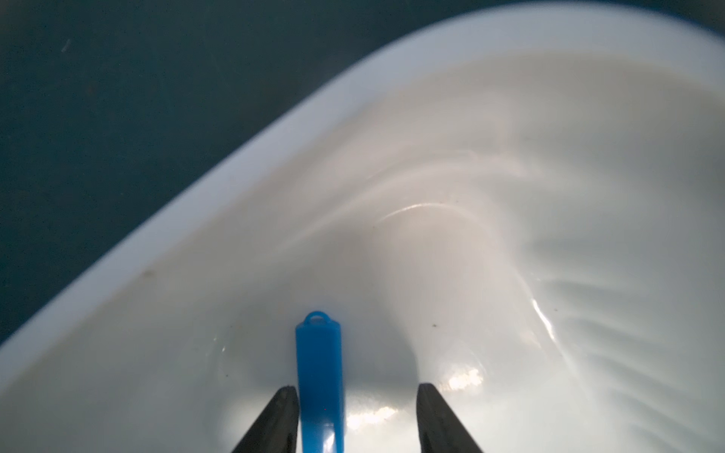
**What's the range from the camera to pixel (505, 281) in cm? A rough figure will do. Return JSON.**
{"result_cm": 9}

**How far does the camera sit from pixel (338, 383) in cm? A rough figure will do. Return JSON.**
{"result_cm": 10}

**What's the range from the camera to pixel (493, 207) in cm? A rough figure will do. Return JSON.**
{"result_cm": 9}

**Guess how far pixel (348, 262) is from the lens. Measure in cm. A rough figure will do. Return JSON.**
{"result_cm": 10}

**What's the distance to pixel (260, 390) from the camera position in cm? A rough figure will do. Return JSON.**
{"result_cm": 11}

